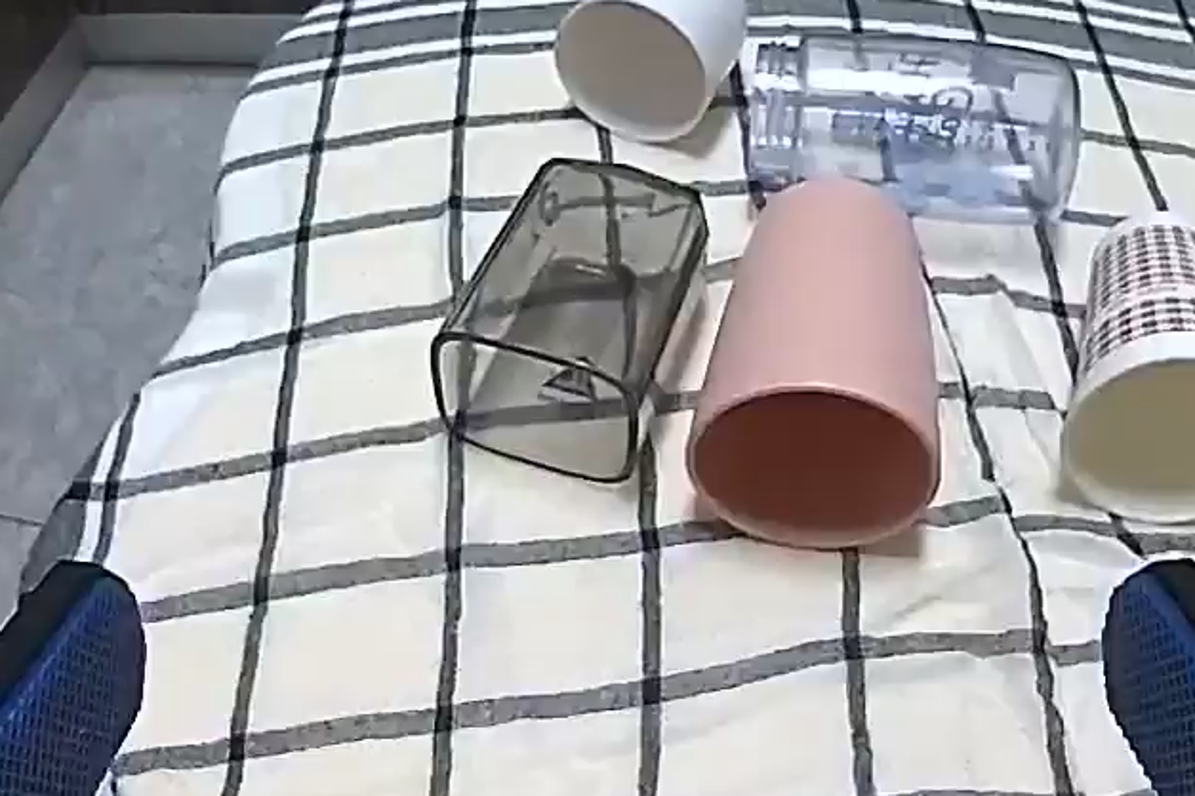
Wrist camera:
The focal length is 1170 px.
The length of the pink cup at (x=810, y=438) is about 4.7 inches.
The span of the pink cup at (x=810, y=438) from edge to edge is 2.5 inches.
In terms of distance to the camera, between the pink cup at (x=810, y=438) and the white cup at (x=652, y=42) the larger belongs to the white cup.
